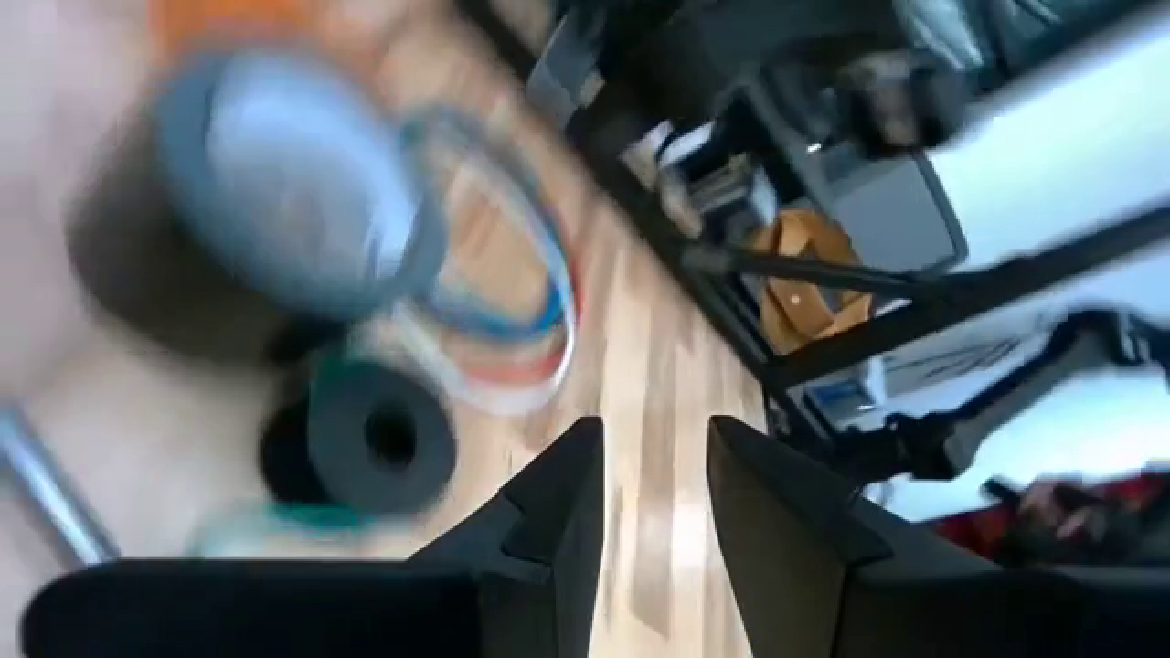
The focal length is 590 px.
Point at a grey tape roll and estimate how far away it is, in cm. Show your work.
Pixel: (379, 423)
Edge pixels: (382, 366), (382, 512)
Apparent size = 512 − 366 = 146 px
True size ≈ 5.4 cm
Distance from the camera = focal length × true size / apparent size = 590 × 5.4 / 146 = 21.8 cm
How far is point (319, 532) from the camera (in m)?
0.22
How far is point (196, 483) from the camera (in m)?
0.19
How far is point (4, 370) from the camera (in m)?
0.16
